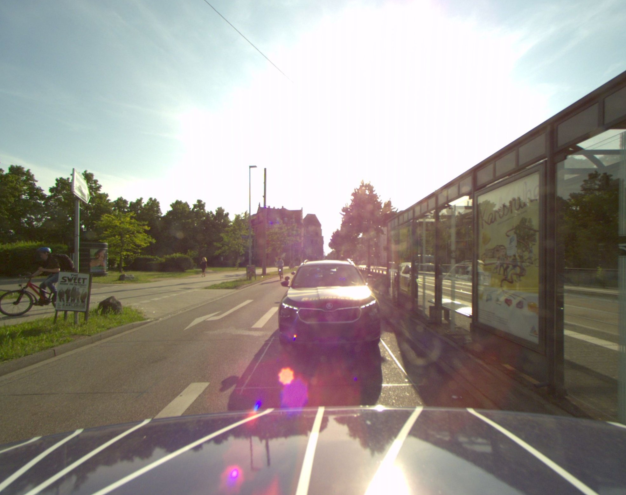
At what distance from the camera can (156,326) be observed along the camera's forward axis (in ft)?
25.8

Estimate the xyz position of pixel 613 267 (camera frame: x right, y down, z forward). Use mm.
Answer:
(23069, 1560, 21400)

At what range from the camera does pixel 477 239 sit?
3.75m

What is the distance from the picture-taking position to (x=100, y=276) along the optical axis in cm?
2213

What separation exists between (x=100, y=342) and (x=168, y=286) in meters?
11.6

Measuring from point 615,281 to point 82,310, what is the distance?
20756 mm

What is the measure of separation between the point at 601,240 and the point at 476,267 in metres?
27.6

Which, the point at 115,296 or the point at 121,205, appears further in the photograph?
the point at 121,205

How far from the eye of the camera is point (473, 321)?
3.83 metres

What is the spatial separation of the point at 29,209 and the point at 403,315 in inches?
1837

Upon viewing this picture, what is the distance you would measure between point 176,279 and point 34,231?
27.4 m

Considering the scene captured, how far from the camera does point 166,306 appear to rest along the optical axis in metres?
10.6

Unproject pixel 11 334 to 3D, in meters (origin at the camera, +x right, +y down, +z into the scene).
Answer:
(-6.24, 1.82, 6.14)

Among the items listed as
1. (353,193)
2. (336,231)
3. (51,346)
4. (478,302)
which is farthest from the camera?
(336,231)

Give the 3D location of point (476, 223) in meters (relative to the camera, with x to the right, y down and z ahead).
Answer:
(2.20, -0.31, 3.83)

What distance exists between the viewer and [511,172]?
10.5 feet

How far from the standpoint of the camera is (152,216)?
4918 cm

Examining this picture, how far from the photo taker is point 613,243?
835 inches

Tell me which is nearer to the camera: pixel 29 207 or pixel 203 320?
pixel 203 320

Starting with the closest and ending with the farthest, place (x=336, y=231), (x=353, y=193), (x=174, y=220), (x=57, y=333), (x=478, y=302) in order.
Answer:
(x=478, y=302), (x=57, y=333), (x=353, y=193), (x=336, y=231), (x=174, y=220)

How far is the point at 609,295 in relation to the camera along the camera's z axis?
11168mm

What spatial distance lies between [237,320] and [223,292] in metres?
7.39

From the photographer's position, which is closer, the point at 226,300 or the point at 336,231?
the point at 226,300
